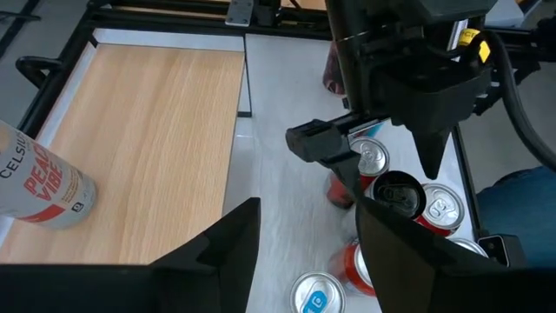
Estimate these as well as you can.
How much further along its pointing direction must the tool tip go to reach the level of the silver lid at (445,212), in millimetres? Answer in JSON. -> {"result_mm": 177}
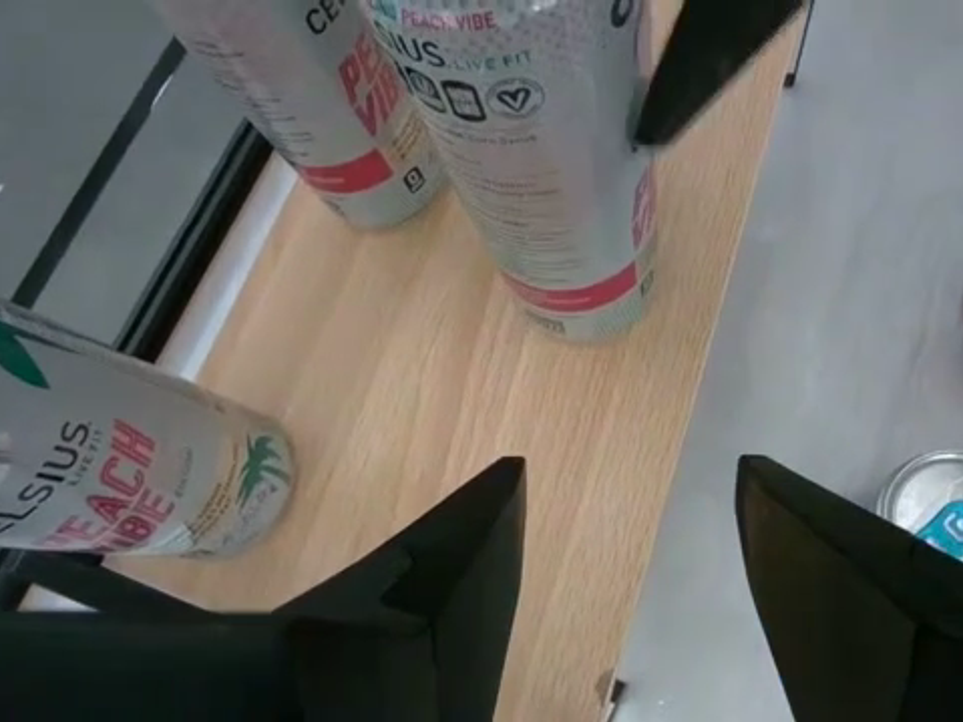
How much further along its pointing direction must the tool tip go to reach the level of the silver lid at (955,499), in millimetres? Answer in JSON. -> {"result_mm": 96}
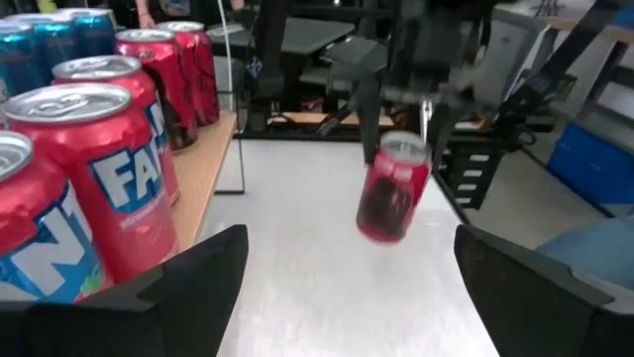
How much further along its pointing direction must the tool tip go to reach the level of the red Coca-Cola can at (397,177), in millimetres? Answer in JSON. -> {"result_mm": 202}
